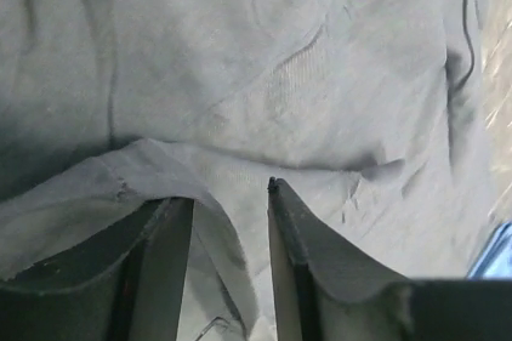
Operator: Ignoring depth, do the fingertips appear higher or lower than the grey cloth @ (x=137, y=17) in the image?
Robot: Lower.
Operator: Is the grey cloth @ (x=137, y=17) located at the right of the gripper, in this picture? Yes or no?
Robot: No.
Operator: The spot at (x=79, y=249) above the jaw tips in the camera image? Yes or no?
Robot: No.
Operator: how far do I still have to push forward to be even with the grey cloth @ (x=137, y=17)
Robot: Roughly 3.8 centimeters.
